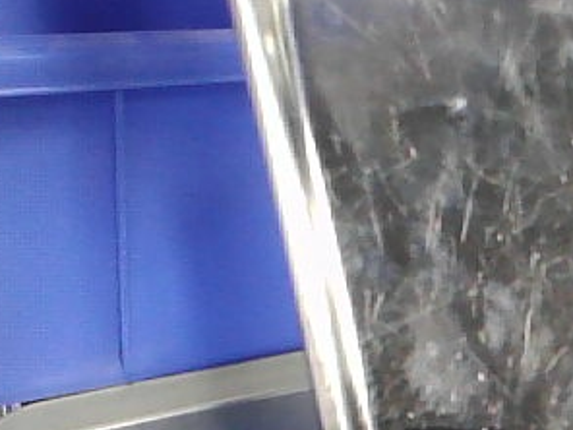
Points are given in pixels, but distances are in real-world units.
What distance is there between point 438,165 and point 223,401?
0.938 ft

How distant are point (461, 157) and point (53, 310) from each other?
0.281 metres

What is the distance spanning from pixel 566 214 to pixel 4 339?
0.297 meters

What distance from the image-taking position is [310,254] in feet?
0.453

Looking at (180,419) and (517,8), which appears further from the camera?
(180,419)

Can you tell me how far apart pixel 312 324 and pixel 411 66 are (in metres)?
0.046

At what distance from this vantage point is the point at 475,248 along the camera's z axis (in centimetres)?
14.7

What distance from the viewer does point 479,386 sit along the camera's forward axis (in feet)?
0.463

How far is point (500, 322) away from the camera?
0.145 metres

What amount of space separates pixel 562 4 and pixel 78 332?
0.295m

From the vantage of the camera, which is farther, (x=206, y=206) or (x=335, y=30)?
(x=206, y=206)

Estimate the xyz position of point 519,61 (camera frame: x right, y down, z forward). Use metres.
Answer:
(0.038, -0.025, 0.156)

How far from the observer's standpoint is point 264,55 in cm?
14.1

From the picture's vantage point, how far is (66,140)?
34.0cm

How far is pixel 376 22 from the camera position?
0.499 ft

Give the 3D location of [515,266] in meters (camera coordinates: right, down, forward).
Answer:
(0.036, 0.008, 0.148)

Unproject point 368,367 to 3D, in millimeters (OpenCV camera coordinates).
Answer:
(12, 22, 135)

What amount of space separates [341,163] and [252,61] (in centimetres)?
2.1

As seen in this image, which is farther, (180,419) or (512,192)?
(180,419)

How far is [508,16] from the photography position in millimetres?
157

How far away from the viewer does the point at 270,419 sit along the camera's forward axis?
1.398 feet
